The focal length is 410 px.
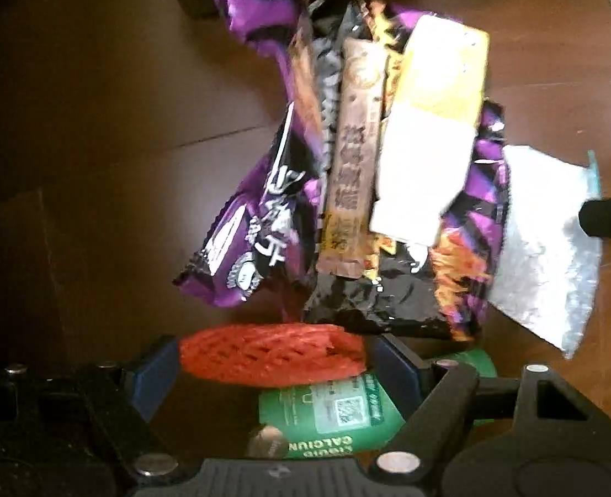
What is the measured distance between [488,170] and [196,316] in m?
0.21

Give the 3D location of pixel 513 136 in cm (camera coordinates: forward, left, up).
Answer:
(25.7, -14.8, 7.8)

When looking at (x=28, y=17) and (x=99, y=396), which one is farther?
(x=28, y=17)

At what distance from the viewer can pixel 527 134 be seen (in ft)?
0.84

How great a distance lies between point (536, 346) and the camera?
260 millimetres

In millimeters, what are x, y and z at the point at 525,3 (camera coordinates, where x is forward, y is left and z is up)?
(256, -182, 195)

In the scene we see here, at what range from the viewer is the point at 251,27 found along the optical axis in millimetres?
147

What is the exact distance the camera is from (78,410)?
0.08 m

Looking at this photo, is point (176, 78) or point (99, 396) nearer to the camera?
point (99, 396)

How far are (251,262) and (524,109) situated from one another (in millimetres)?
239

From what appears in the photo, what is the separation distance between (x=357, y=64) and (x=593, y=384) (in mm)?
301

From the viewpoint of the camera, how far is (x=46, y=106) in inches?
10.17

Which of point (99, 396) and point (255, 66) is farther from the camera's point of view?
point (255, 66)

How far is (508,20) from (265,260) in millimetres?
276

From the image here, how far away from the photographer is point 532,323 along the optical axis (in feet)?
0.83

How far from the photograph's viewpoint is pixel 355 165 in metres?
0.24

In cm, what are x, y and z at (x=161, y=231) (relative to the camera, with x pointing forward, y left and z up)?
(25.9, 9.4, 1.1)

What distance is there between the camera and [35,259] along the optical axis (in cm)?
26.0

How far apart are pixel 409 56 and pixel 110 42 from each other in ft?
0.71

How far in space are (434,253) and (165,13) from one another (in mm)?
252

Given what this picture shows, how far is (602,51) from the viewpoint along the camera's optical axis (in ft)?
0.83
